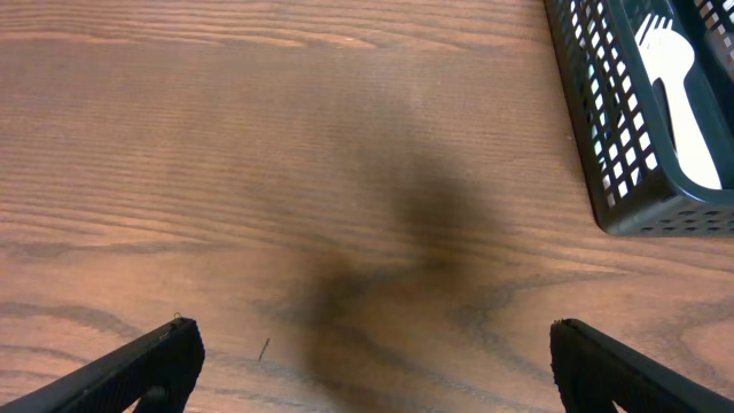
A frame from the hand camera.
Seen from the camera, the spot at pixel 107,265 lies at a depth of 25 cm.
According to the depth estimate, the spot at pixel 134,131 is 29 cm from the camera.
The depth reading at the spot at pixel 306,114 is 29 cm.
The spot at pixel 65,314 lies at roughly 24 cm from the camera.
